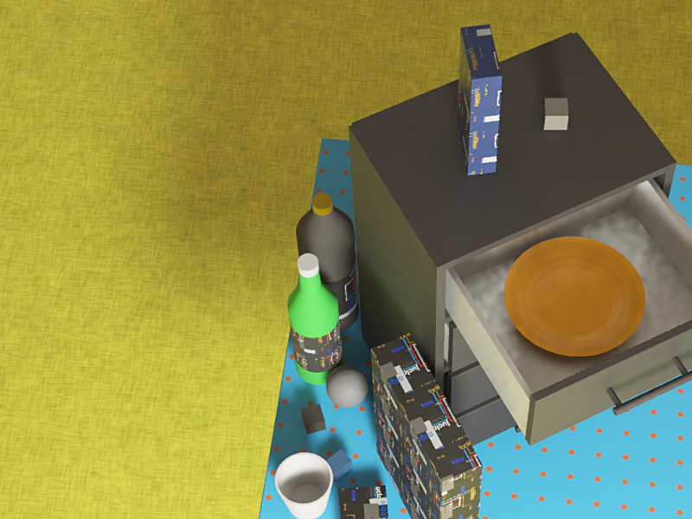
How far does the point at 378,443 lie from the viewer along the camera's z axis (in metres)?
2.33

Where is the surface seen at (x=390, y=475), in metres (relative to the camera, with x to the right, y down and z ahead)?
(0.068, 0.328, 2.341)

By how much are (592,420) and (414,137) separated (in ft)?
2.06

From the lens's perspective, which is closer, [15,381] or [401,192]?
[401,192]

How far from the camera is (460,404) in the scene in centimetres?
222.0

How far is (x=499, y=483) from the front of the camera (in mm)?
2340

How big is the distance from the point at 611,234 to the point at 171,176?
5.144 feet

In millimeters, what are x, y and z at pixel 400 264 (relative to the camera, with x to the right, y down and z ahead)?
(74, 6, 2062)

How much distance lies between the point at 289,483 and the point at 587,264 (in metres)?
0.59

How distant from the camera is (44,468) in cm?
306.6

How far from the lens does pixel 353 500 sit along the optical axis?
2.31 meters

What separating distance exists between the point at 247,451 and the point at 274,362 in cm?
20.8

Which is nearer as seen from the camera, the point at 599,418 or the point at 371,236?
the point at 371,236

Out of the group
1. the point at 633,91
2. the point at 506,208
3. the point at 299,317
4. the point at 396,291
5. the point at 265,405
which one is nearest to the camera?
the point at 506,208

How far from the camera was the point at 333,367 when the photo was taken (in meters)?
2.42

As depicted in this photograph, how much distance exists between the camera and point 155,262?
332.2 centimetres

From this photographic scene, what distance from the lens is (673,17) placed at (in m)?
3.64
